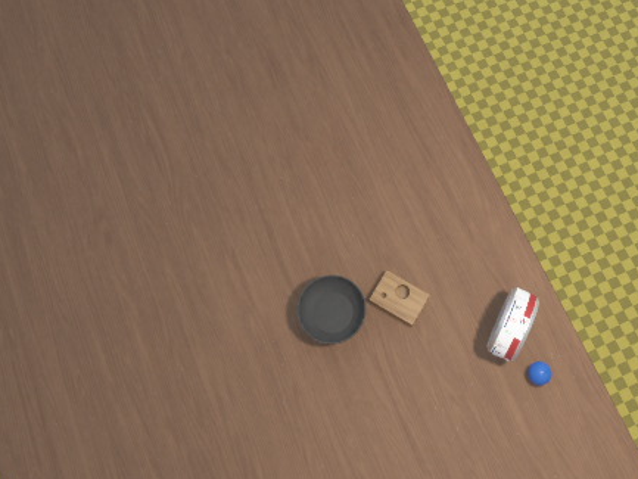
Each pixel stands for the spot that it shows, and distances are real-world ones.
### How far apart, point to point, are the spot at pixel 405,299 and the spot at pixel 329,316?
10 cm

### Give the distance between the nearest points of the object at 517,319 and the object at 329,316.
15 cm

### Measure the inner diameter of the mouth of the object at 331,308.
8 cm

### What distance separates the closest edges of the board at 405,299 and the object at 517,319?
9 cm

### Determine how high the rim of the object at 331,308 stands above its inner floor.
2 cm

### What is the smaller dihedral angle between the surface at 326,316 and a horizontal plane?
0 degrees

